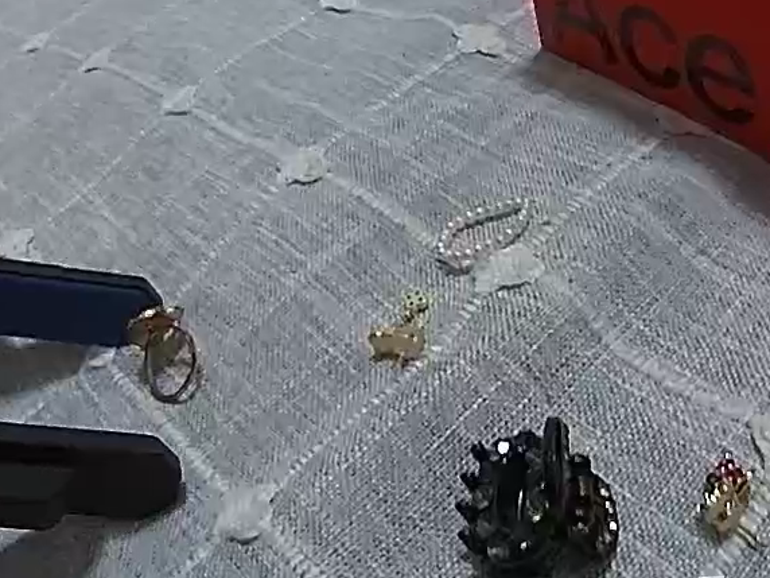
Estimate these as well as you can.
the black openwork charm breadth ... 2 centimeters
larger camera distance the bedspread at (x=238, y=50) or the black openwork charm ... the bedspread
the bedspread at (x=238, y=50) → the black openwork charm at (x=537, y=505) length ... 21 centimeters
